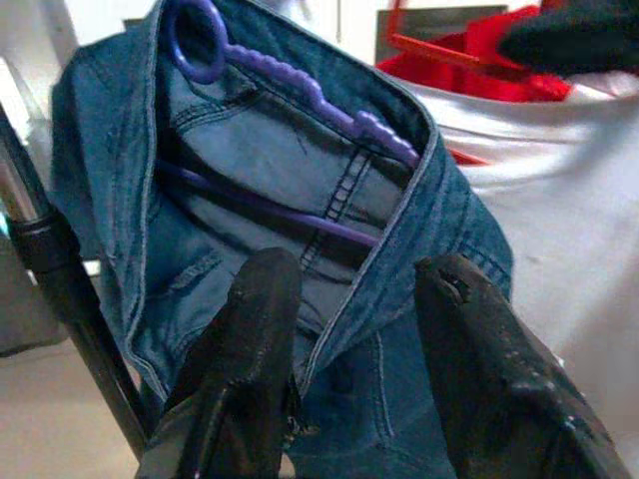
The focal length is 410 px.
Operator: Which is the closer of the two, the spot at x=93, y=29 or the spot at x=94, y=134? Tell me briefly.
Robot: the spot at x=94, y=134
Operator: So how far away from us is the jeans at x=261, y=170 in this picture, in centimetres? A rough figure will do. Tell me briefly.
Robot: Somewhere near 20 centimetres.
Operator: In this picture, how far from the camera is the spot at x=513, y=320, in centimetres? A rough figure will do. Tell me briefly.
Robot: Approximately 7 centimetres.
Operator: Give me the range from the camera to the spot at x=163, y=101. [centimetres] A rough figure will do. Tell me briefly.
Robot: 20 centimetres.
